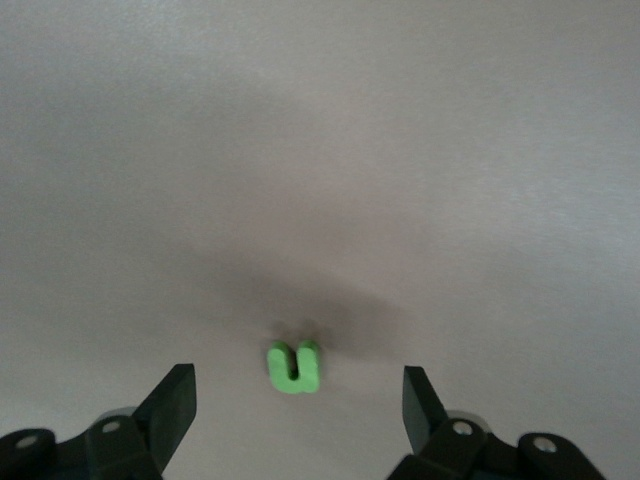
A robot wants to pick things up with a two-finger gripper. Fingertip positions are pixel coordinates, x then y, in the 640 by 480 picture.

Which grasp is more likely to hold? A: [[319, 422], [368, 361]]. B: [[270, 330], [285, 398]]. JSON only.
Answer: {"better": "B", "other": "misses"}

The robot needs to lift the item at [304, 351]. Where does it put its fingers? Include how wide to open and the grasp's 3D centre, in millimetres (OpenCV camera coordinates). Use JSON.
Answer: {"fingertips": [[275, 396], [319, 331]], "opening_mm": 42, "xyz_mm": [-13, 59, 188]}

